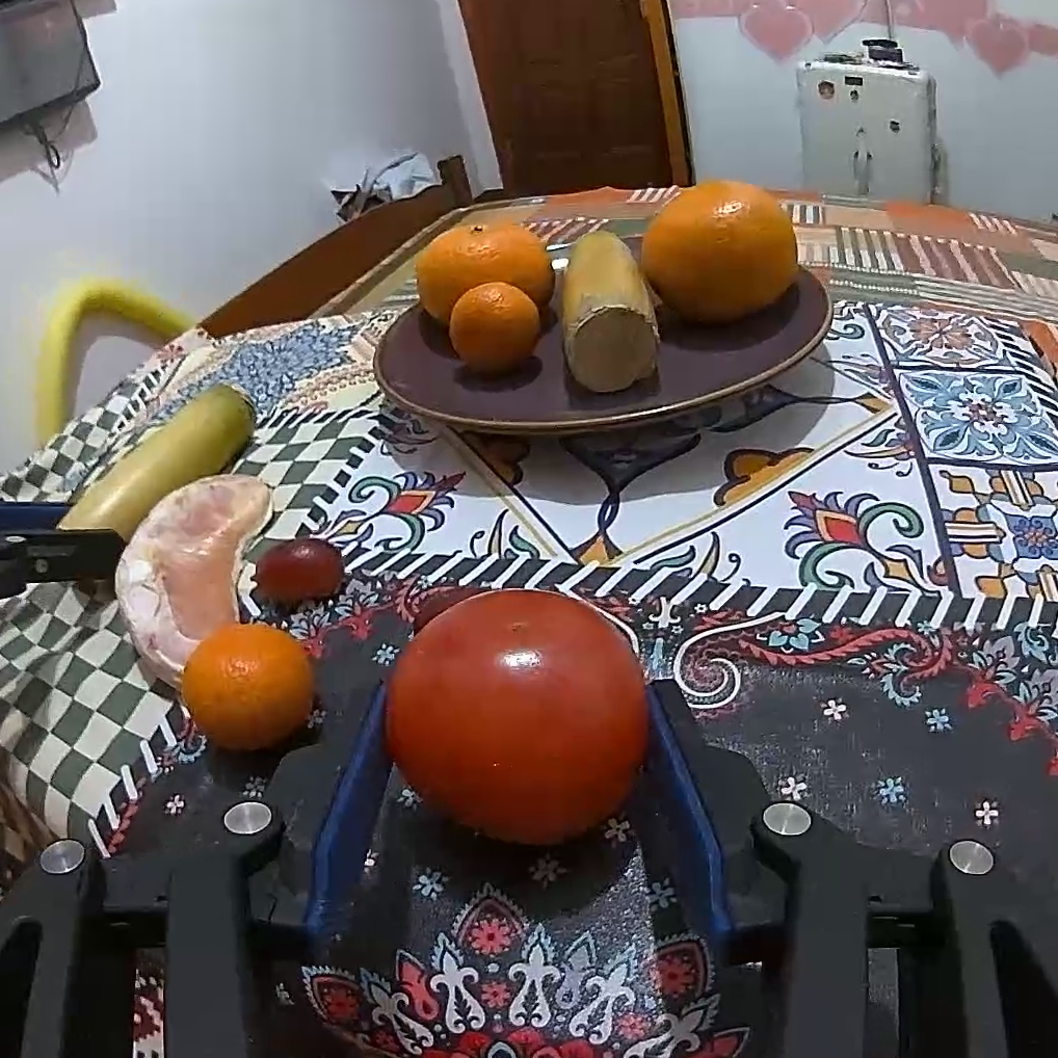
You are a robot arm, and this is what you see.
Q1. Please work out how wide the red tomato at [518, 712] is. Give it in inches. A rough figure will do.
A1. 2

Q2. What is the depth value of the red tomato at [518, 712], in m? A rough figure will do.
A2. 0.10

